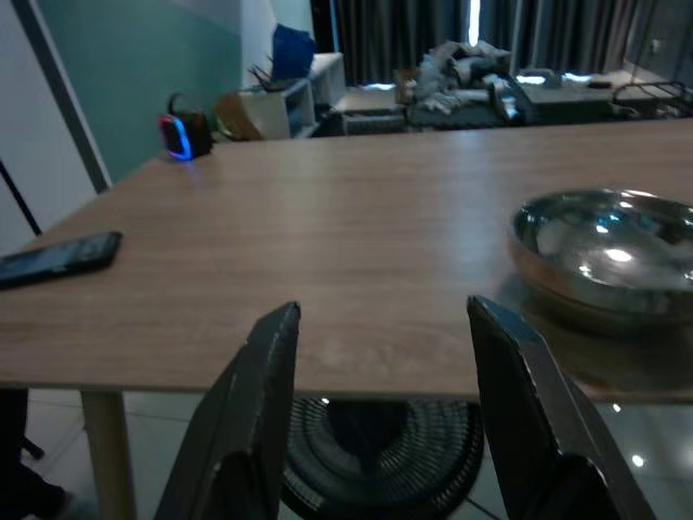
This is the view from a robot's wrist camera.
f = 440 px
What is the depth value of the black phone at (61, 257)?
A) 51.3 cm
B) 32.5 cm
A
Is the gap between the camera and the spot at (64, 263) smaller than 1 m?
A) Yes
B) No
A
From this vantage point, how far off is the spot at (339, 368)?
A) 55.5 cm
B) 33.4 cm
B
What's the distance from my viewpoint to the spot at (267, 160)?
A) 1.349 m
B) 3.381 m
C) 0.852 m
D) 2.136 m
C
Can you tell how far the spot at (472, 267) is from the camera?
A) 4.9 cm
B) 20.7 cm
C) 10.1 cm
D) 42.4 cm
D
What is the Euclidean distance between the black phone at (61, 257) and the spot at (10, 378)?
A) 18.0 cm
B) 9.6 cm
A
